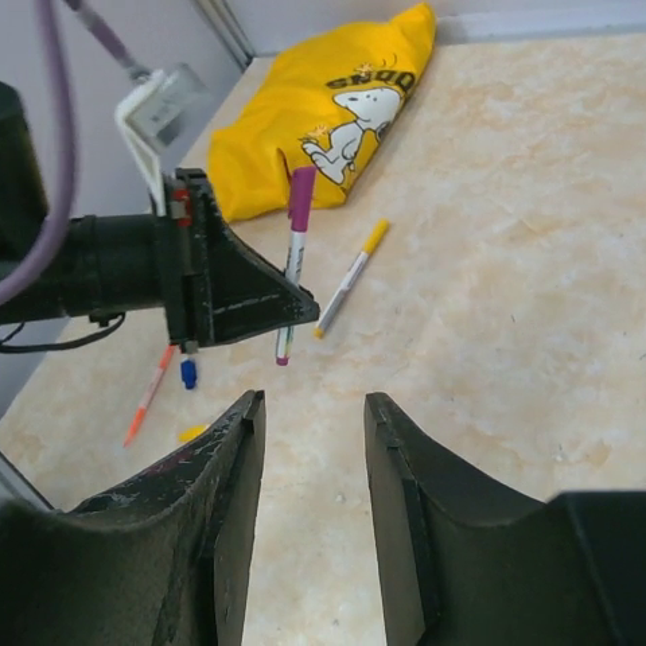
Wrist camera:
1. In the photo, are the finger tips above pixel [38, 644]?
Yes
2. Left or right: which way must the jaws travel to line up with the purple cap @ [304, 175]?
Left
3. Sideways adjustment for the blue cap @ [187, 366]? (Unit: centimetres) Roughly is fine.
Left: 15 centimetres
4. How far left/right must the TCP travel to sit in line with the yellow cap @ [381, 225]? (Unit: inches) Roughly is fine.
Right: 2 inches
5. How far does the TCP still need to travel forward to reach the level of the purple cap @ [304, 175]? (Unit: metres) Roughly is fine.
0.20 metres
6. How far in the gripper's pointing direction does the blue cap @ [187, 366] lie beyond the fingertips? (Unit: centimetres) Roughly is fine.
25 centimetres
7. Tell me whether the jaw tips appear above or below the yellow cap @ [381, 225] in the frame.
Below
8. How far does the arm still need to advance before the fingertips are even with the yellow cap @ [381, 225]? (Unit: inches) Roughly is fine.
14 inches
